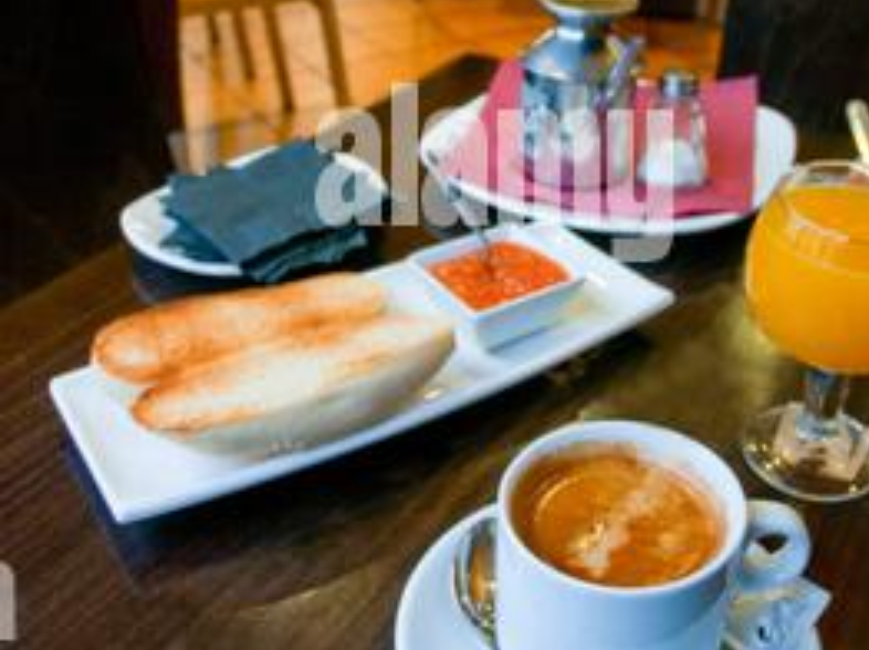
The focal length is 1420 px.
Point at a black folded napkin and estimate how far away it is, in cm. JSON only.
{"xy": [273, 213], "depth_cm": 77.0}
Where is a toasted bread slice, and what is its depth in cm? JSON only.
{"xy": [296, 386], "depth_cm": 61.0}
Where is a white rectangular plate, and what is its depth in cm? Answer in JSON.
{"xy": [462, 379], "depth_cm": 67.7}
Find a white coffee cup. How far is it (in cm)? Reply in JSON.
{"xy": [635, 621], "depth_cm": 47.2}
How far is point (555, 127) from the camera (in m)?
0.852
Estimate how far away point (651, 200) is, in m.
0.841
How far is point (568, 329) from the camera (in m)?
0.721
